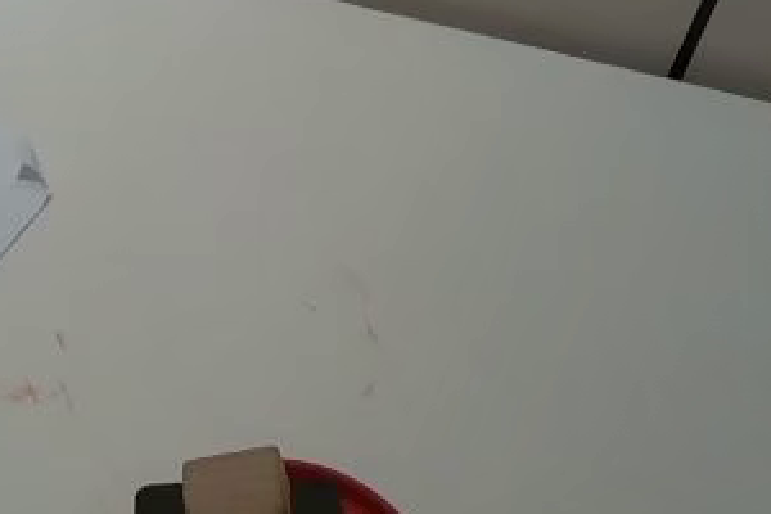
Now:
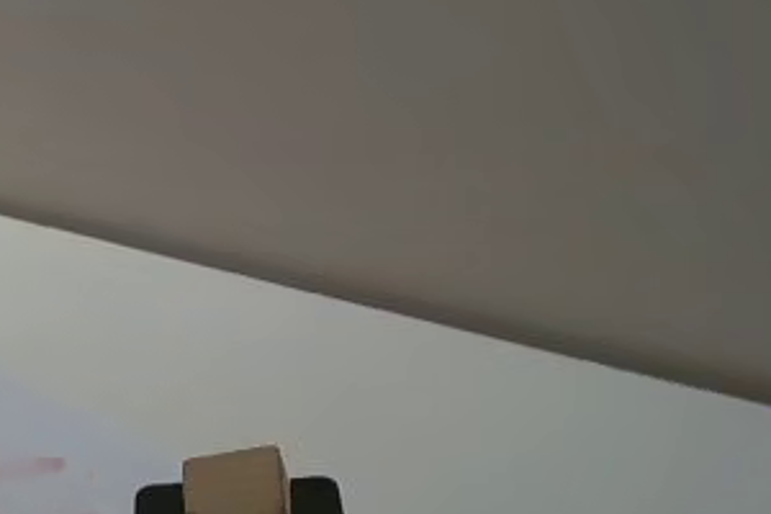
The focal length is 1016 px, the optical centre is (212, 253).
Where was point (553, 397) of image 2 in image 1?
[341, 39]
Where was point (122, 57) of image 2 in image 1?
out of view
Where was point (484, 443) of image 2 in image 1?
[268, 82]
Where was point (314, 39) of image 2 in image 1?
out of view
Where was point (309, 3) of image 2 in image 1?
out of view
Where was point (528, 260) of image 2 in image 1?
out of view
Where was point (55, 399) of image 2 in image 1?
out of view
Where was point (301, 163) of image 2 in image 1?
out of view
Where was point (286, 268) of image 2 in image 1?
out of view
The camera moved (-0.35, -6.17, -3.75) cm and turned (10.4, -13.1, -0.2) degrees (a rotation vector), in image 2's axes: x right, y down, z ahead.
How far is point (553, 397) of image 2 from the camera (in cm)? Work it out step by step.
In image 1: (341, 39)
Lens distortion: small
With the camera's turn undone = (341, 39) rotated by (-10.4, 13.1, 0.2) degrees = (584, 221)
Parallax in y = 221 - 397 = -176 px
Pixels from centre = 221 - 253 = -32 px
Depth = (focal length · move down - pixels from centre · move ahead) / parallax = (1016 · (-6.17) - (-32) · (-3.75)) / (-176) = (-6268.72 - 120) / (-176) = -6388.72 / (-176) = 36.3 cm
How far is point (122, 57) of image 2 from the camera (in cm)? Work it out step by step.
In image 1: out of view, so can't triangulate
Estimated depth ≈ 42.0 cm
